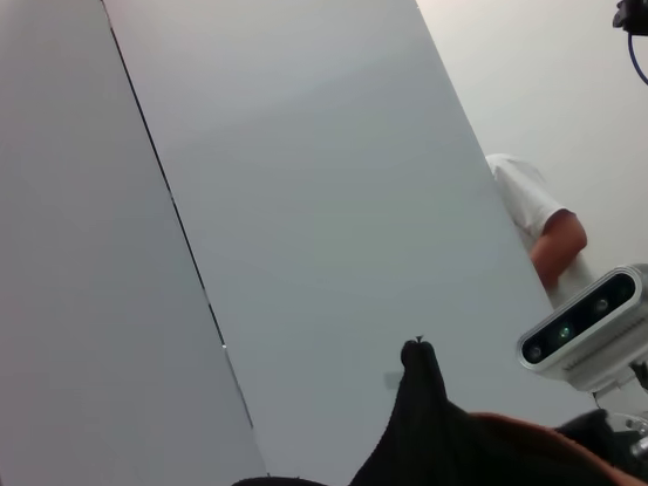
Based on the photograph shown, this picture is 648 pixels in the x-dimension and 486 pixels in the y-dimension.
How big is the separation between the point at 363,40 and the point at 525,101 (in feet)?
5.004

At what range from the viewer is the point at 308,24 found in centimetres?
98.1

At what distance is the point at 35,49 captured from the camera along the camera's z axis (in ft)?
2.838

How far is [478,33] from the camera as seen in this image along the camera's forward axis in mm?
2414

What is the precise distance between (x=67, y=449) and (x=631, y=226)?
2.005 m

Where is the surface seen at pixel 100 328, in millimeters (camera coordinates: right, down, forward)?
(-234, 90, 742)

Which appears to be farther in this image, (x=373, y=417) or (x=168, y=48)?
(x=168, y=48)

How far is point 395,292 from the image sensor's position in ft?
2.952

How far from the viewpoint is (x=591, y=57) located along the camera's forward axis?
2302 millimetres

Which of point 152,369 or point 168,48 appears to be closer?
point 152,369

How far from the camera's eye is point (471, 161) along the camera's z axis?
2.941ft

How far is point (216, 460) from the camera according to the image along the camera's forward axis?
82.7 centimetres

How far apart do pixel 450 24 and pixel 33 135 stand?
1.921m

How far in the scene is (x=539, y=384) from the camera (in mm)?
841

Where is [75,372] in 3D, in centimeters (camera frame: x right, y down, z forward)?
(-23.8, 12.5, 67.8)

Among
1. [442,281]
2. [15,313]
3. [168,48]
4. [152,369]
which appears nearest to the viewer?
[15,313]

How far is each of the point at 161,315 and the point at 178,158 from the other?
261mm

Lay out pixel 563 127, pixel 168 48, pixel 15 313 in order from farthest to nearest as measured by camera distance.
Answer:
1. pixel 563 127
2. pixel 168 48
3. pixel 15 313

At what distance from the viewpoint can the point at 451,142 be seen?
0.906 m

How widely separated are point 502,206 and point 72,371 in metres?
0.527

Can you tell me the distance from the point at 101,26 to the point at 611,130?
1.722m

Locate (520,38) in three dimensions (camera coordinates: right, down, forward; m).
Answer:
(0.638, -0.666, 2.372)

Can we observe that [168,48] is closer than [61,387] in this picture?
No
